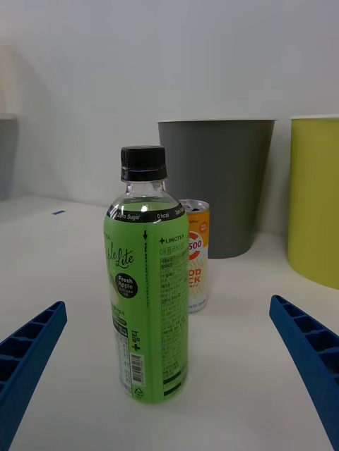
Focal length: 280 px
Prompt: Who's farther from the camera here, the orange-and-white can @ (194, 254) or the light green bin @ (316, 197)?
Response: The light green bin.

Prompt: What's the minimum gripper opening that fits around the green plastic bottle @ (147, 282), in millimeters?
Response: 58 mm.

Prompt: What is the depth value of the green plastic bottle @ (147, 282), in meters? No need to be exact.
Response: 0.19 m.

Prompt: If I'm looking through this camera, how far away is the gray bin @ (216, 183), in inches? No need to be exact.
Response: 17 in.

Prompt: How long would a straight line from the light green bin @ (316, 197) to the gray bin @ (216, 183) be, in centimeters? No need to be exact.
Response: 14 cm.

